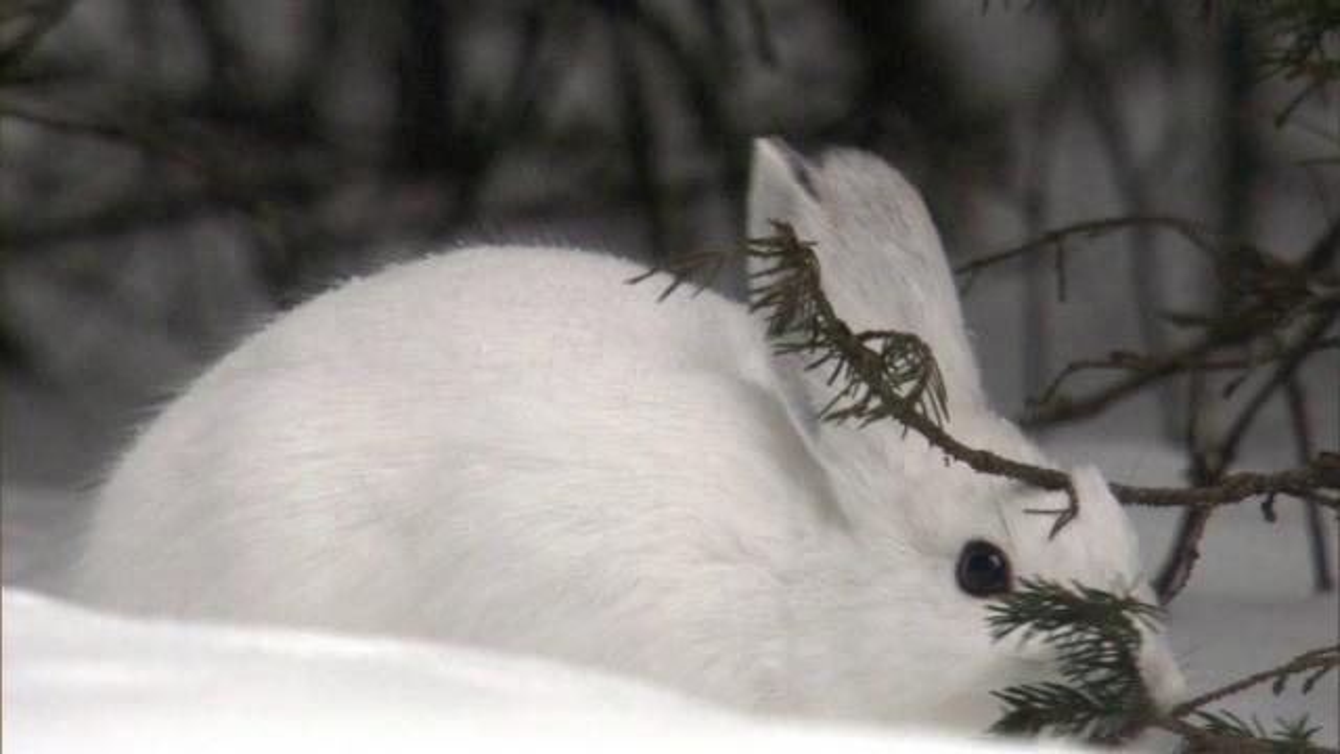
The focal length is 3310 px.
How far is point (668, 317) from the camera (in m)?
1.26
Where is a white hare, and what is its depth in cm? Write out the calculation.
Pixel: (616, 476)
Endpoints: (122, 459), (1119, 509)
Apparent size = sqrt((1119 - 122)**2 + (509 - 459)**2) = 998 px
True size ~ 35.6 cm
Distance from the camera = focal length * true size / apparent size = 3310 * 35.6 / 998 = 118.1 cm
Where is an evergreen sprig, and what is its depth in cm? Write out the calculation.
Pixel: (855, 355)
Endpoints: (687, 254), (1073, 518)
Apparent size = sqrt((1073 - 687)**2 + (518 - 254)**2) = 468 px
True size ~ 14.9 cm
Distance from the camera = focal length * true size / apparent size = 3310 * 14.9 / 468 = 105.4 cm
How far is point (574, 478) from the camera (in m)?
1.17
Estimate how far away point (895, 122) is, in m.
1.76
